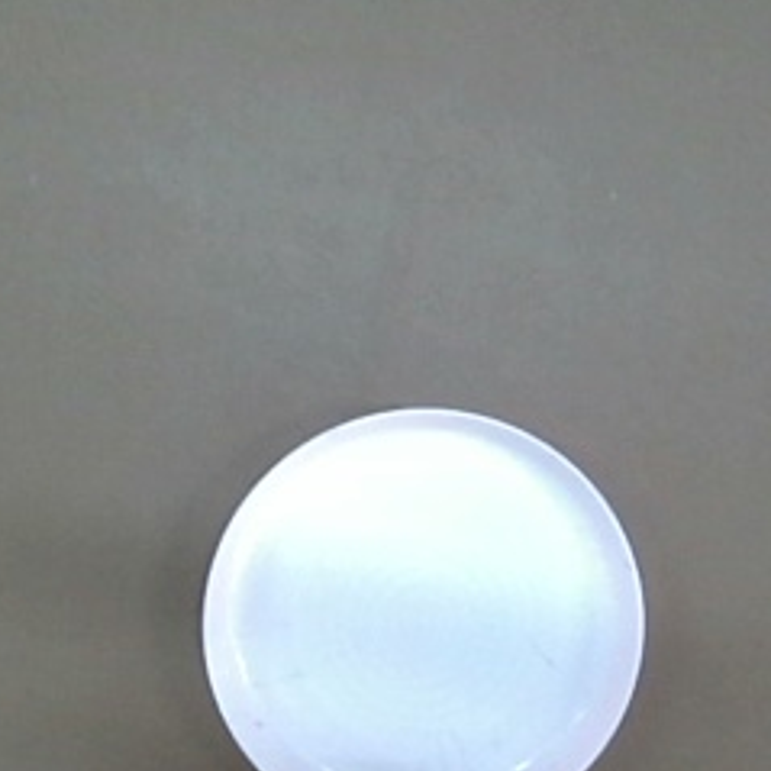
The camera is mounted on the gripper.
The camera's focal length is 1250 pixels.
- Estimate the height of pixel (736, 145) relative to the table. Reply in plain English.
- It's 0 millimetres up.
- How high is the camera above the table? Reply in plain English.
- It's 533 millimetres up.
